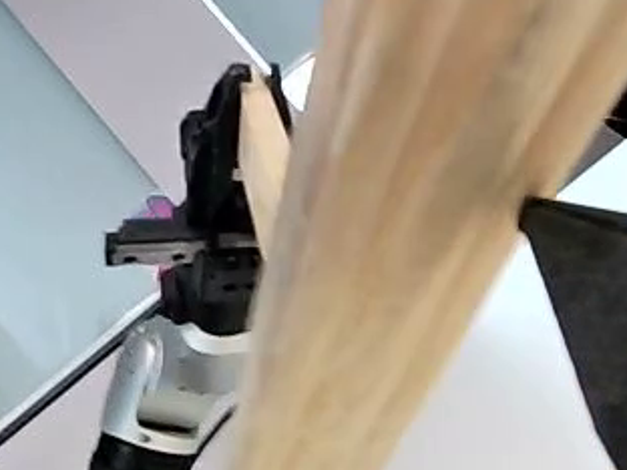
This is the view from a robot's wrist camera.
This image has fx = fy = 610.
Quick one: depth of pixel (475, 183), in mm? Somewhere near 102 millimetres.
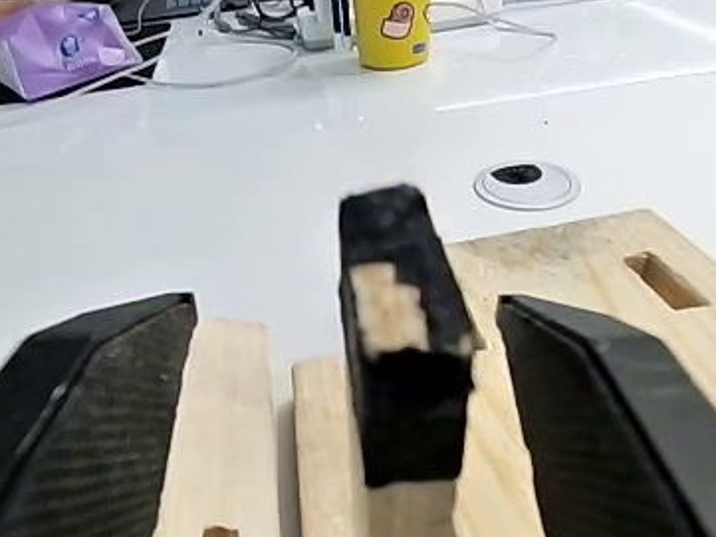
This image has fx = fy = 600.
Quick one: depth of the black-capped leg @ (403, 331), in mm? Somewhere near 64 millimetres.
